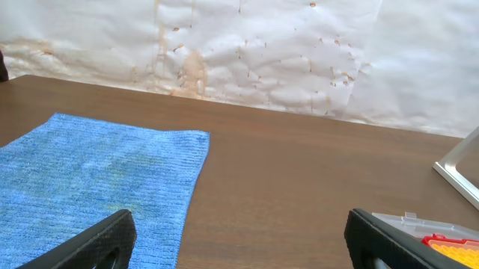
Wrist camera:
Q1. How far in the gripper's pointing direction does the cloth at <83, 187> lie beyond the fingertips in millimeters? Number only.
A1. 161

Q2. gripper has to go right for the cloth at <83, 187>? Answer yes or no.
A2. No.

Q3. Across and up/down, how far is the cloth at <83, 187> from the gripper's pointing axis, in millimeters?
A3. left: 203, down: 123

